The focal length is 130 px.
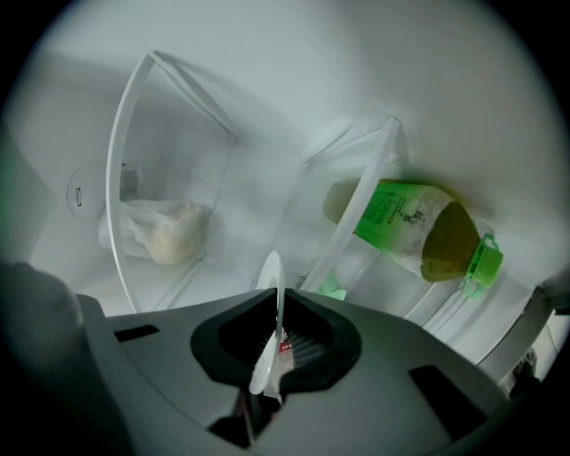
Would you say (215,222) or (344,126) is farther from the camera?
(215,222)

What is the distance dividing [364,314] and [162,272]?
0.45 m

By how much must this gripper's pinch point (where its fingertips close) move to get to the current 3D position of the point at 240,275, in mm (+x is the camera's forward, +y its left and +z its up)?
(323, 140, -117)

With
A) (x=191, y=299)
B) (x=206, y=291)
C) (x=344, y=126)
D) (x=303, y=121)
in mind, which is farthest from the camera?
(x=206, y=291)

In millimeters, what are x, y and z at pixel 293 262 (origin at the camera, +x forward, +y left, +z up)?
(424, -30, -119)

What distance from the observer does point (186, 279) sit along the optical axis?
0.31m

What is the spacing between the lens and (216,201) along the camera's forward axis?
0.35m

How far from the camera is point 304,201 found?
0.36 meters

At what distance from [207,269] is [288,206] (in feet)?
1.06

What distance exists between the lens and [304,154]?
0.842ft

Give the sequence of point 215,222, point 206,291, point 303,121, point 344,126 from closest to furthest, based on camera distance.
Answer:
point 344,126 → point 303,121 → point 206,291 → point 215,222

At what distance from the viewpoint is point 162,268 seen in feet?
0.97

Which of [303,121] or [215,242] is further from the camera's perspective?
[215,242]

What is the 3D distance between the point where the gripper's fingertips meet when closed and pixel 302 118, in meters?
0.17

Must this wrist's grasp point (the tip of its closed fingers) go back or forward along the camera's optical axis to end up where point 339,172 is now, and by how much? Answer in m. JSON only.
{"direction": "forward", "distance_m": 0.143}

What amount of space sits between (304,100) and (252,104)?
2.88 inches

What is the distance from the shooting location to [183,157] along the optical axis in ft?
0.99

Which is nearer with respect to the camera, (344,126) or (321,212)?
(344,126)

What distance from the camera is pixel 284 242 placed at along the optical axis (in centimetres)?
40.1

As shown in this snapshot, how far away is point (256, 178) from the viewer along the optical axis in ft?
1.11

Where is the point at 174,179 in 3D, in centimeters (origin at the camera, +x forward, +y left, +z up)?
(31.9, 32.2, 13.5)

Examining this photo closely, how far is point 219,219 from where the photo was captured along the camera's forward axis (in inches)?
14.63

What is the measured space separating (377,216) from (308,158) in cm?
19.3

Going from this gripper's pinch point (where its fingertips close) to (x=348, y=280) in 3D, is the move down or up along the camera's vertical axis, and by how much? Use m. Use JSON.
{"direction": "down", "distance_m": 0.137}

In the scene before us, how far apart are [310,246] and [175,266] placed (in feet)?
1.36

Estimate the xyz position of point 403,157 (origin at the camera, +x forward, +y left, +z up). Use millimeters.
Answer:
(96, -113, 65)

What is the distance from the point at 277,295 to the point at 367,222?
136mm
